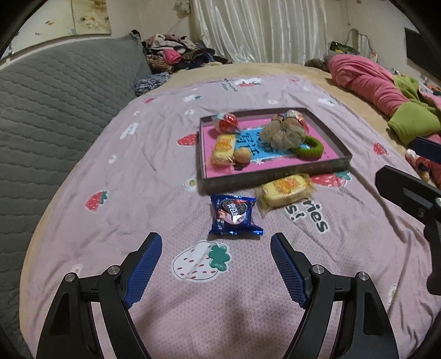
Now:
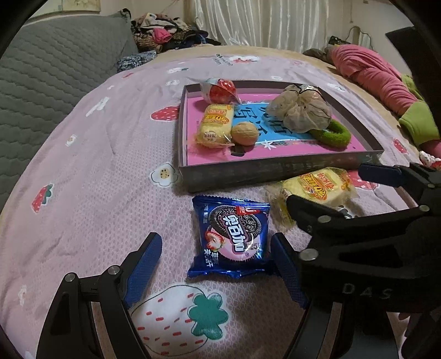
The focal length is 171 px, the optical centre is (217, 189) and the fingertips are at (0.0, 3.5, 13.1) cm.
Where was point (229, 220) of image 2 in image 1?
[230, 206]
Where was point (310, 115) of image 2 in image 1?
[290, 137]
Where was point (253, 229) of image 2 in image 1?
[243, 209]
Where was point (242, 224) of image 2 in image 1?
[237, 207]
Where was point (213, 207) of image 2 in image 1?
[222, 200]
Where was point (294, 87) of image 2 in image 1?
[278, 116]
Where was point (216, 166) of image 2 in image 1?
[224, 177]
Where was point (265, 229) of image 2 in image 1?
[249, 209]
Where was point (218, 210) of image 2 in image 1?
[224, 201]
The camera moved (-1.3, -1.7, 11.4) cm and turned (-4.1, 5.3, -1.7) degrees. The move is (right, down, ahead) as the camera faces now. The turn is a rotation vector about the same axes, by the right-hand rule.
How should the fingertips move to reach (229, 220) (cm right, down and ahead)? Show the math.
Match in image 1: (230, 206)
Lens distortion: small
Corrected for the turn = (230, 206) rotated by (4.1, -5.3, 1.7) degrees = (214, 194)
Parallax in y = 194 − 220 = -26 px
Pixels from centre = 194 − 189 = 5 px
Depth = (focal length × move down − pixels from centre × move ahead) ÷ parallax = (171 × (-1.7) − 5 × 11.4) ÷ (-26) = (-290.7 − 57) ÷ (-26) = -347.7 ÷ (-26) = 13.4 cm
Right of the camera = (x − centre x) × depth ÷ focal length = (229 − 217) × 13.4 ÷ 171 = 0.9 cm
Down from the camera = (y − centre y) × depth ÷ focal length = (220 − 189) × 13.4 ÷ 171 = 2.4 cm
From the fingertips = (right, down, depth) − fingertips = (0.9, 2.4, 13.4) − (0.0, 3.5, 13.1) = (0.9, -1.1, 0.3) cm
Between the fingers? maybe
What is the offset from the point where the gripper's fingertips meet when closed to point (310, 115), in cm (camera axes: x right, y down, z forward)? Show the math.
Match in image 1: (290, 137)
Lens distortion: too large to triangulate
Estimated depth ≈ 19.6 cm
Right of the camera ≈ 12.9 cm
Down from the camera ≈ -10.2 cm
From the fingertips = (right, down, depth) − fingertips = (12.9, -10.2, 19.6) − (0.0, 3.5, 13.1) = (12.9, -13.7, 6.5) cm
Between the fingers? no
